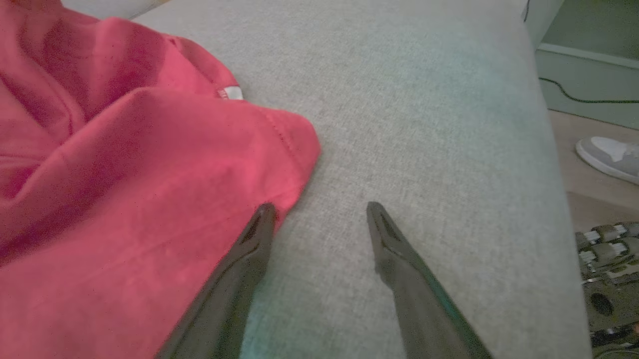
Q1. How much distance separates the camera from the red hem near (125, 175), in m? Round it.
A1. 0.10 metres

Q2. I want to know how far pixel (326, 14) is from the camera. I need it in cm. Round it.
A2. 25 centimetres

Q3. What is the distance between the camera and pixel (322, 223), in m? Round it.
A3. 0.11 metres

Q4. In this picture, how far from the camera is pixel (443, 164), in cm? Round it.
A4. 14 centimetres

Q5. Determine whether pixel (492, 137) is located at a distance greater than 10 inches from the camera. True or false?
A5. false

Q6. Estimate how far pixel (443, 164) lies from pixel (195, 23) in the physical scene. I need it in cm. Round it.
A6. 27 centimetres

